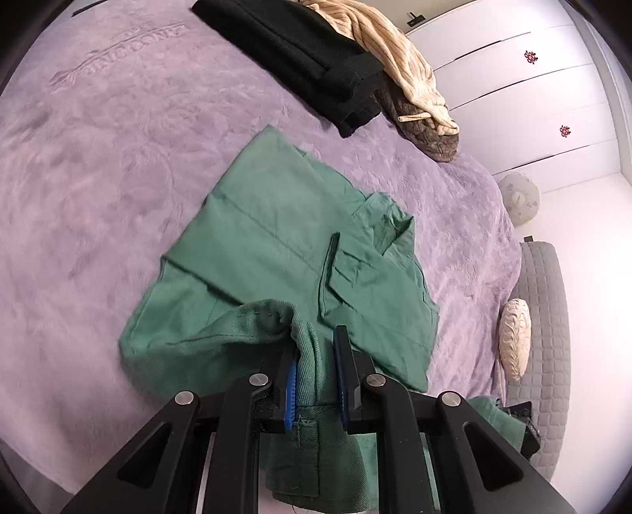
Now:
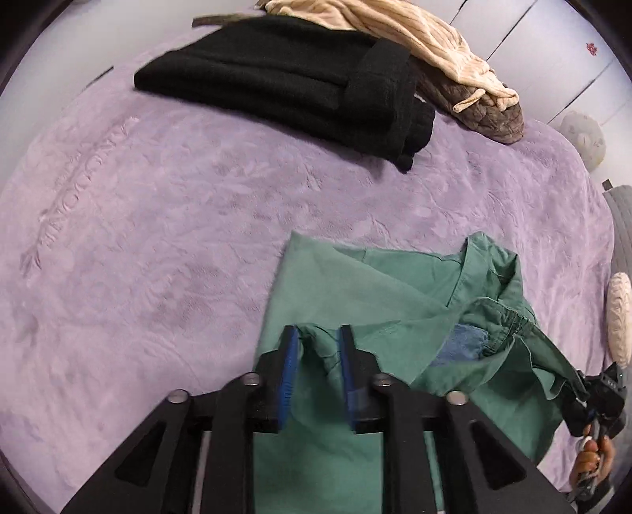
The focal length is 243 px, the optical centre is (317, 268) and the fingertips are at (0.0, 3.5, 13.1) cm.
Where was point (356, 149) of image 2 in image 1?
[317, 110]
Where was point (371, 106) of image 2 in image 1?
[339, 83]
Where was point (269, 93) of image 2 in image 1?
[280, 54]
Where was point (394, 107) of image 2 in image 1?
[352, 90]
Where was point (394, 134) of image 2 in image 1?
[346, 105]
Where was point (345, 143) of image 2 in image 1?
[312, 103]
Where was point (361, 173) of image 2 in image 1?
[315, 121]
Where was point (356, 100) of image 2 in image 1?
[332, 78]
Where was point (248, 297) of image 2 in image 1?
[227, 148]
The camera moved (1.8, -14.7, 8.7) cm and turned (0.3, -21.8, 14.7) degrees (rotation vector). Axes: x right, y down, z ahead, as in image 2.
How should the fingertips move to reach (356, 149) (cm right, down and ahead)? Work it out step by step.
In image 1: (317, 110)
Lens distortion: too large to triangulate
Depth by eye ≈ 25.7 cm
Right of the camera ≈ 4.6 cm
Down from the camera ≈ -13.9 cm
Offset = (right, down, depth) − fingertips = (4.6, -13.9, 25.7) − (0.0, 3.5, 13.1) = (4.6, -17.4, 12.6) cm
Would the fingertips close on that exact spot? no
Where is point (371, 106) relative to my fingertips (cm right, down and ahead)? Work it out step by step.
In image 1: (339, 83)
Lens distortion: too large to triangulate
Depth by eye ≈ 21.3 cm
Right of the camera ≈ 5.8 cm
Down from the camera ≈ -17.3 cm
Offset = (right, down, depth) − fingertips = (5.8, -17.3, 21.3) − (0.0, 3.5, 13.1) = (5.8, -20.8, 8.2) cm
Would the fingertips close on that exact spot? no
